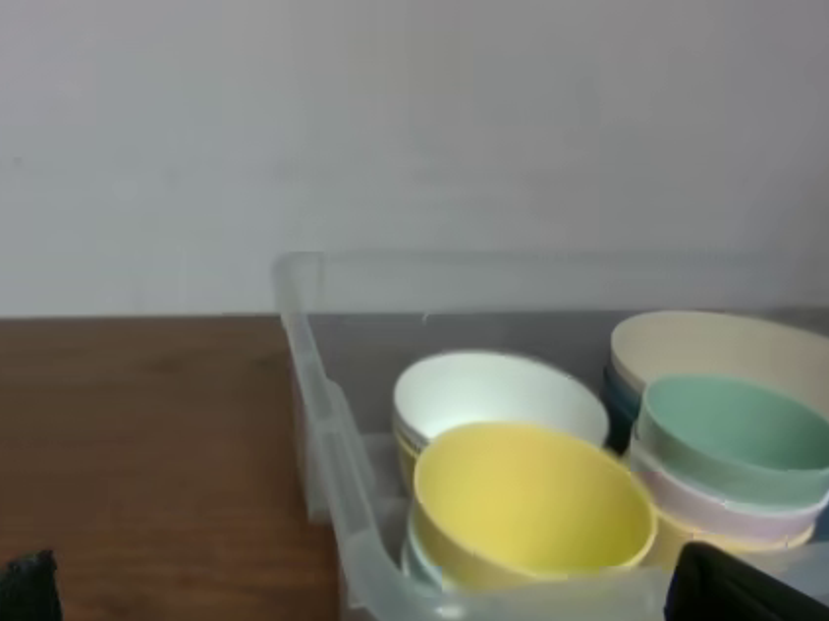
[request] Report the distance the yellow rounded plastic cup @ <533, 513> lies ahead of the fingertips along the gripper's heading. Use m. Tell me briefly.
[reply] About 0.113 metres.
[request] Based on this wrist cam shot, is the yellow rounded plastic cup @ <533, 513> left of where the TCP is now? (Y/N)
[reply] N.
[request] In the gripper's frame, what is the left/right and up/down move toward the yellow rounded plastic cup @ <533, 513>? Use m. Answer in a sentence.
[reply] Shift 0.067 metres right and 0.083 metres down.
